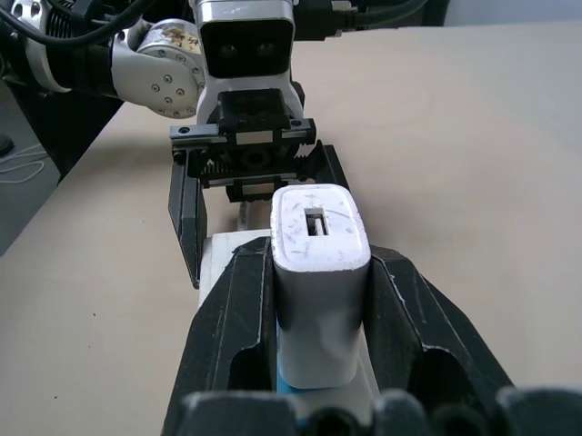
The distance between the lens and the charger at pixel <318, 264> is 7.7 centimeters.
The spot at <383, 131> sits 30.6 centimeters from the camera.
Out of the spot at <145, 278> and the spot at <187, 365>, closest to the camera is the spot at <187, 365>.
The spot at <21, 234> lies at roughly 22.1 centimeters from the camera.
